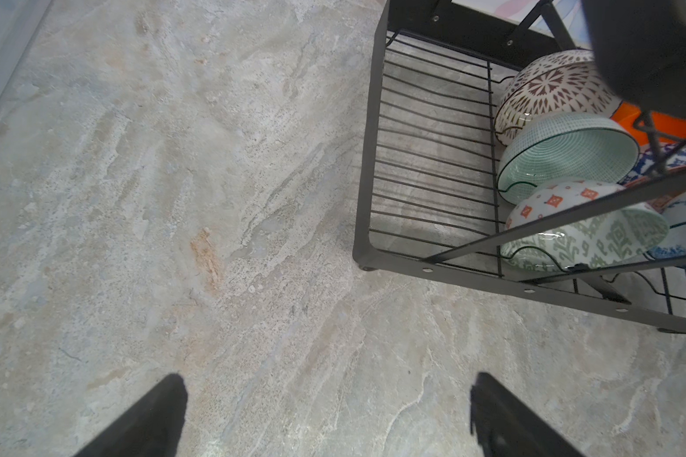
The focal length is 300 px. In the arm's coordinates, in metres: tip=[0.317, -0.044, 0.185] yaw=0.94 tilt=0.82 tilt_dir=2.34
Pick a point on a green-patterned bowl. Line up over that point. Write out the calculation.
Green-patterned bowl: pixel (588, 232)
Where the gripper would land: (288, 353)
Offset right in the image ~ 0.298 m
Offset up in the image ~ 0.105 m
Image right, in the arm's axes = (cos(yaw), sin(yaw)) = (cos(0.94), sin(0.94)) = (0.590, 0.808)
Image up, in the arm's axes = (-sin(yaw), cos(yaw)) = (-0.808, 0.590)
Move = offset right * image right + offset up * image up = 0.298 * (0.590, 0.808) + 0.105 * (-0.808, 0.590) = (0.091, 0.303) m
New position = tip + move = (0.317, -0.044) + (0.091, 0.303) = (0.408, 0.259) m
Length of the move = sqrt(0.091**2 + 0.303**2) = 0.316 m
Lined up to begin with (within 0.02 m)? 0.316 >= 0.02, so no
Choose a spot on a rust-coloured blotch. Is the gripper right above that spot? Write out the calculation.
Rust-coloured blotch: pixel (206, 260)
Where the gripper would land: (288, 353)
Offset right in the image ~ -0.076 m
Offset up in the image ~ 0.073 m
Image right, in the arm's axes = (cos(yaw), sin(yaw)) = (cos(0.94), sin(0.94)) = (0.590, 0.808)
Image up, in the arm's axes = (-sin(yaw), cos(yaw)) = (-0.808, 0.590)
Move = offset right * image right + offset up * image up = -0.076 * (0.590, 0.808) + 0.073 * (-0.808, 0.590) = (-0.104, -0.018) m
New position = tip + move = (0.317, -0.044) + (-0.104, -0.018) = (0.213, -0.062) m
Length of the move = sqrt((-0.104)**2 + (-0.018)**2) = 0.106 m
Lined up (within 0.02 m)? 0.106 >= 0.02, so no
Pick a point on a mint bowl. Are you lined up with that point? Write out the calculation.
Mint bowl: pixel (567, 151)
Where the gripper would land: (288, 353)
Offset right in the image ~ 0.280 m
Offset up in the image ~ 0.182 m
Image right, in the arm's axes = (cos(yaw), sin(yaw)) = (cos(0.94), sin(0.94)) = (0.590, 0.808)
Image up, in the arm's axes = (-sin(yaw), cos(yaw)) = (-0.808, 0.590)
Move = offset right * image right + offset up * image up = 0.280 * (0.590, 0.808) + 0.182 * (-0.808, 0.590) = (0.018, 0.334) m
New position = tip + move = (0.317, -0.044) + (0.018, 0.334) = (0.335, 0.290) m
Length of the move = sqrt(0.018**2 + 0.334**2) = 0.334 m
Lined up (within 0.02 m)? 0.334 >= 0.02, so no
